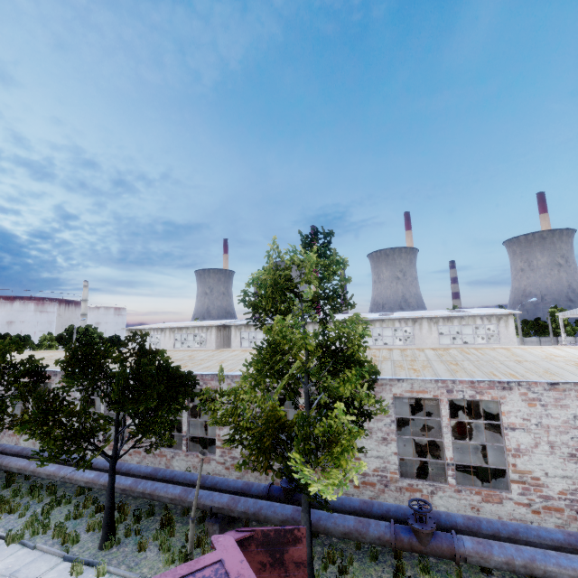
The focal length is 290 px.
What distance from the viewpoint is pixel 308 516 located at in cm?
781

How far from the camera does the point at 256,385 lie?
25.7ft

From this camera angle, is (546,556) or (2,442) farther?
(2,442)

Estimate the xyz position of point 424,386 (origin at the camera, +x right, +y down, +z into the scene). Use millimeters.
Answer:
(5357, 3862, 11391)

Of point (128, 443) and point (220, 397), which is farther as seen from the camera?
point (128, 443)

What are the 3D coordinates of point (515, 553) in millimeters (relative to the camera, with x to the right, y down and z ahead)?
(5795, 6766, 7402)

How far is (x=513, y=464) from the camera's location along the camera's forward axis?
10195 millimetres

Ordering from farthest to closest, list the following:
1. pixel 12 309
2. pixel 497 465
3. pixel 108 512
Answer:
pixel 12 309
pixel 497 465
pixel 108 512

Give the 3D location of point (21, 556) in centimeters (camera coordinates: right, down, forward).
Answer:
(-877, 877, 947)

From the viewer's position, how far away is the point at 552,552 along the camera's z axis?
7320 mm

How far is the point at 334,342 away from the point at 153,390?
658cm

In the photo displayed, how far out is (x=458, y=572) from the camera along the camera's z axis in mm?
8164

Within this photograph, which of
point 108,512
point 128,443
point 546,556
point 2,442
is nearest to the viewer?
point 546,556

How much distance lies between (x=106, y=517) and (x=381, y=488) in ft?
32.9

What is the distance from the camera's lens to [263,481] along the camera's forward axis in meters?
13.1

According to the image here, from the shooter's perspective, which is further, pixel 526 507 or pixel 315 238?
pixel 526 507

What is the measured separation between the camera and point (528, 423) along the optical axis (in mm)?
10195

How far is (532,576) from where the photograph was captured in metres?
7.22

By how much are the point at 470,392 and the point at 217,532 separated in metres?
10.4

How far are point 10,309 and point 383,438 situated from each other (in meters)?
104

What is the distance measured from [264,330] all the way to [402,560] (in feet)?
27.2

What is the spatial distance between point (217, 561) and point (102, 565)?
21.8ft

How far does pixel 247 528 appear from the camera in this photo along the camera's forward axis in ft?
19.2
